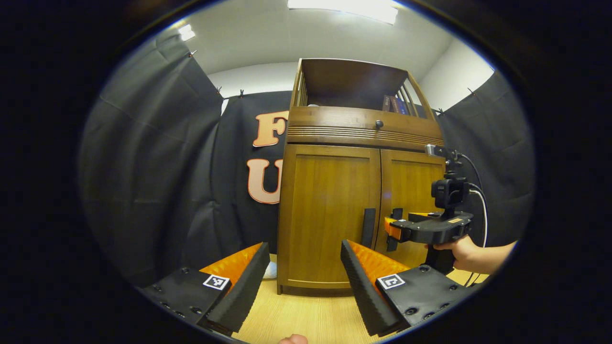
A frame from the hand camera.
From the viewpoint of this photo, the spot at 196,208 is 78.6 centimetres away.
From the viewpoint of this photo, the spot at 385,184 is 40.4 centimetres away.
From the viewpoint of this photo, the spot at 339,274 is 37.5 centimetres away.
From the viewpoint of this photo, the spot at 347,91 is 79.3 centimetres away.
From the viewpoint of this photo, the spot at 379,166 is 41.5 centimetres away.
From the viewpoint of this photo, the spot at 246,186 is 100.1 centimetres away.
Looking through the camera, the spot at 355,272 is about 8.7 centimetres away.
